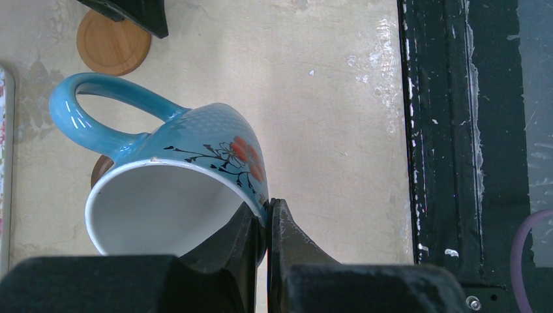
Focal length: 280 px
- true distance the surface at (364, 200) to the blue cup near (195, 150): 23.0 cm
- nearer of the blue cup near (195, 150) and the surface at (208, 102): the blue cup near (195, 150)
- the surface at (323, 192) ↔ the surface at (523, 237) distance: 20.1 cm
